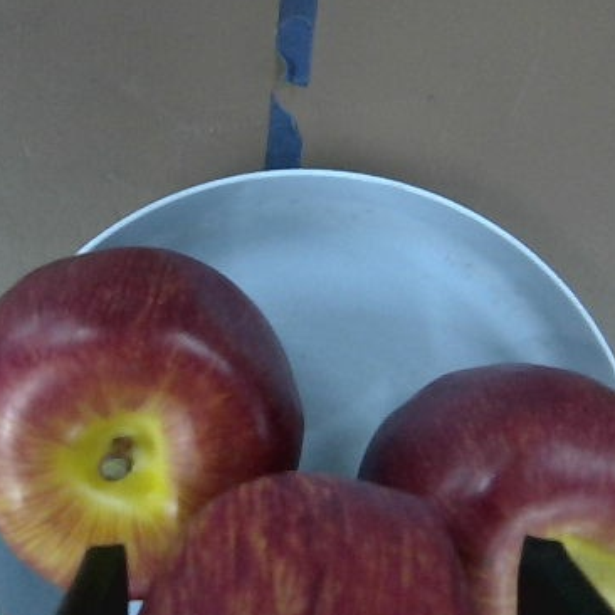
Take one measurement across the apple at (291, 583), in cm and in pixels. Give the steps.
True size ≈ 5.0 cm
Opposite edges: (153, 583), (464, 583)
Size in pixels = 464 − 153 = 311 px
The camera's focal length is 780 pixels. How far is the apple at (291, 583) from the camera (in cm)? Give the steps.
Depth = focal length × true size / size in pixels = 780 × 5.0 / 311 = 12.5 cm
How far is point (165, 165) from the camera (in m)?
0.22
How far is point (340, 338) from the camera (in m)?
0.22
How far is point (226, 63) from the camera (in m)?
0.21
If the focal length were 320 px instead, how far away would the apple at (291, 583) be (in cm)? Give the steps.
Depth = focal length × true size / size in pixels = 320 × 5.0 / 311 = 5.1 cm
